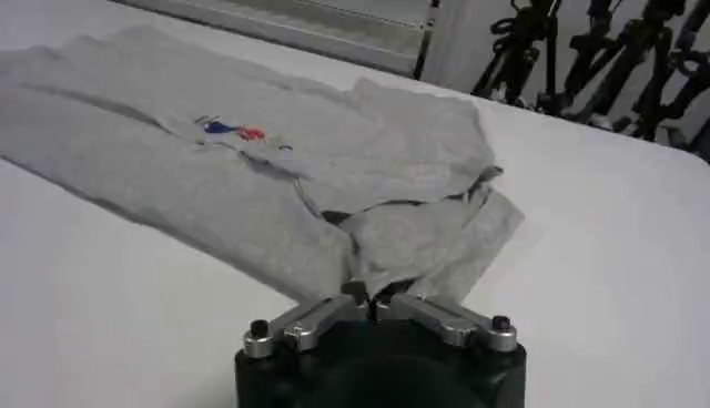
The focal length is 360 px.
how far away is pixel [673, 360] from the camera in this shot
About 0.233 metres
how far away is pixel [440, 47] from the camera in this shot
About 1.190 metres
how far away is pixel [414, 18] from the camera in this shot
About 1.184 metres
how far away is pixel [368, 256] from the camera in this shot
About 0.252 metres
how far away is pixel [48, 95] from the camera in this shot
About 0.359 metres
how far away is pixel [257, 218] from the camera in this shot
About 0.272 metres
